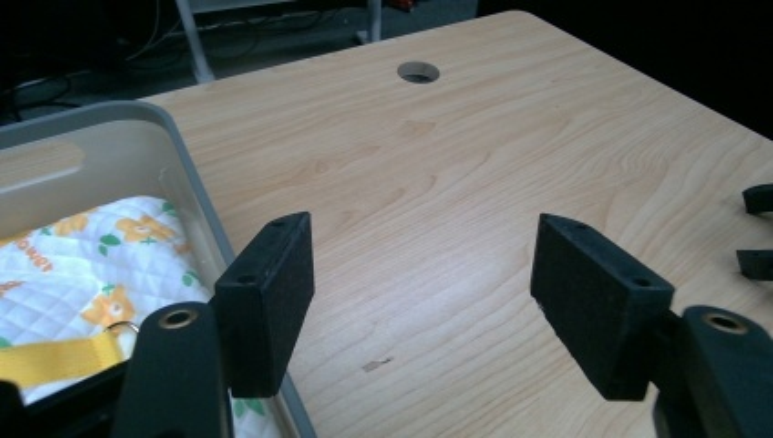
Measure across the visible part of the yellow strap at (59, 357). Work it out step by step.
True span ≈ 1.9 cm
Endpoints: (57, 340), (63, 378)
Apparent span = √((63 - 57)² + (378 - 340)²) = 38 px
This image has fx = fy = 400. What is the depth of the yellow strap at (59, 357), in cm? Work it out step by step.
Depth = focal length · true span / apparent span = 400 · 1.9 / 38 = 20.0 cm
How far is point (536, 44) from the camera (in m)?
0.517
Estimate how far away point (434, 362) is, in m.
0.238
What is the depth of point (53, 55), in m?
1.396
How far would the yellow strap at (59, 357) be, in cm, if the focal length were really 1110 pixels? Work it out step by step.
Depth = focal length · true span / apparent span = 1110 · 1.9 / 38 = 55.5 cm
